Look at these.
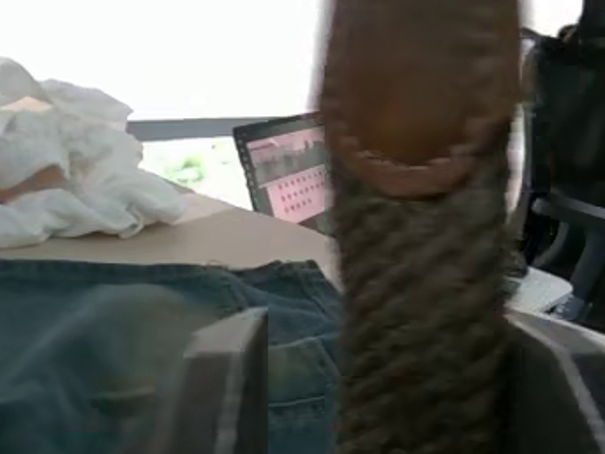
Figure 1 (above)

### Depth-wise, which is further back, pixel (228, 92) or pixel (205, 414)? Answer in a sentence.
Pixel (228, 92) is the more distant one.

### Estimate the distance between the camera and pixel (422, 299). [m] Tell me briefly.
Estimated at 0.088 m.

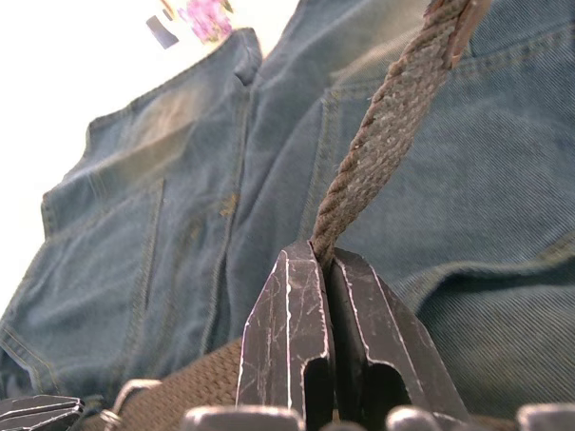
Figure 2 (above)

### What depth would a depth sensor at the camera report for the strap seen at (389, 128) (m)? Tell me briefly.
Roughly 0.085 m.

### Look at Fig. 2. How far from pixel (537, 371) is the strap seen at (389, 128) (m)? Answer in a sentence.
I get 0.094 m.

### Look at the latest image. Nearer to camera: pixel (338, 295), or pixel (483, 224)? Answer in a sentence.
That's pixel (338, 295).

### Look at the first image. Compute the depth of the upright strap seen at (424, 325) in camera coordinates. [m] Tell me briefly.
Estimated at 0.088 m.

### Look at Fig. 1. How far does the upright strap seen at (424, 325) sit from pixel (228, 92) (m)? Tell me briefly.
Close to 1.027 m.

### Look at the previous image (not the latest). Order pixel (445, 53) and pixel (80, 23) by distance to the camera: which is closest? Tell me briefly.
Should be pixel (445, 53).

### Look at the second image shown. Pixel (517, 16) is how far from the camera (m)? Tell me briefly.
Looks like 0.208 m.

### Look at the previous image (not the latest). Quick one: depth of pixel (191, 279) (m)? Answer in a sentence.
It's 0.490 m away.

